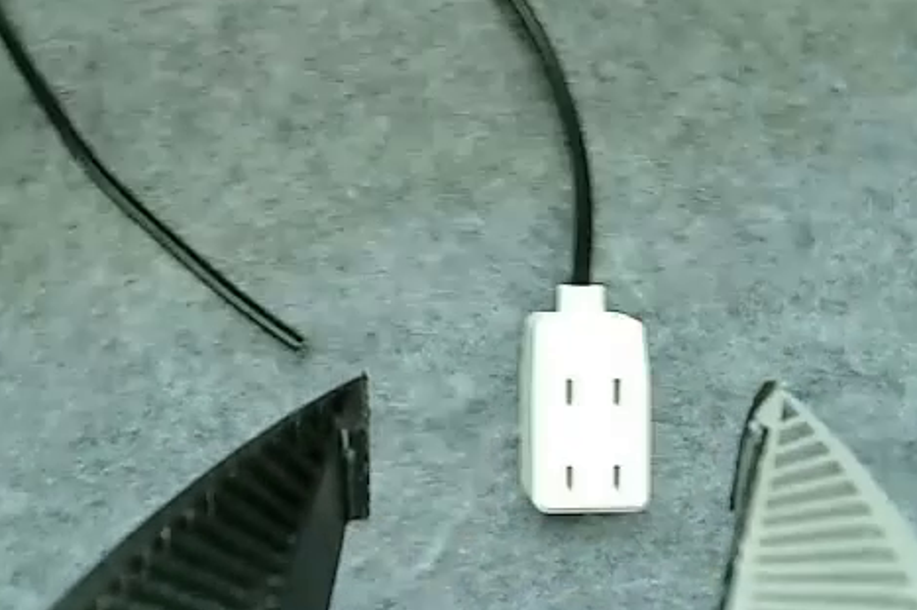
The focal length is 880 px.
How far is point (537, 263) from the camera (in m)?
0.233
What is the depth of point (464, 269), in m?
0.234
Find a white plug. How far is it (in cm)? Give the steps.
Location: (586, 354)
Edges: (586, 287), (586, 512)
Span in pixels = 512 - 287 = 225 px
Real span ≈ 5.6 cm
Depth = focal length * real span / span in pixels = 880 * 5.6 / 225 = 21.9 cm
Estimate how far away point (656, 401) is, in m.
0.236
